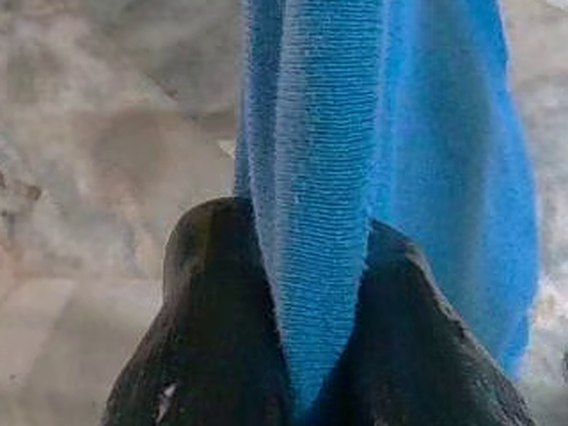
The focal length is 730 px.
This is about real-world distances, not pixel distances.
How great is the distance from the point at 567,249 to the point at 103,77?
62.5cm

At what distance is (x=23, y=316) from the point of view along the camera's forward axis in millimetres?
854

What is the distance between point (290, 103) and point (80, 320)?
82.8cm

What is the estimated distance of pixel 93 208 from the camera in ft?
2.936

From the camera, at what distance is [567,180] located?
857 mm

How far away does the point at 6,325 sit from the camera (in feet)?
2.797

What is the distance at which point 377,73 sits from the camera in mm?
63

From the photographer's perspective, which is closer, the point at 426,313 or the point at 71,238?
the point at 426,313

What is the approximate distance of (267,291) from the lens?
68mm

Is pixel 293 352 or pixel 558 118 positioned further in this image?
pixel 558 118

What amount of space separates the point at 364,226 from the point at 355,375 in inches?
0.51

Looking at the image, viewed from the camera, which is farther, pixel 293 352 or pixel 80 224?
pixel 80 224

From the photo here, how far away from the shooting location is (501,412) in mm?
60

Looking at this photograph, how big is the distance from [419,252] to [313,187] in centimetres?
1.9

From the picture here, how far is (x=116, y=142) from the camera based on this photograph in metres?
0.926

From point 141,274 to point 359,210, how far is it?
815mm

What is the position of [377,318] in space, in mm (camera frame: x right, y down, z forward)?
(8, 9, 65)

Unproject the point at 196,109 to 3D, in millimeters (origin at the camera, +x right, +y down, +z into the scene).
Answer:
(-116, -136, 929)

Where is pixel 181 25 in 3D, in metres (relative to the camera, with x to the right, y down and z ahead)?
(-0.143, -0.261, 0.983)

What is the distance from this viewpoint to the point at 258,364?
0.061 metres
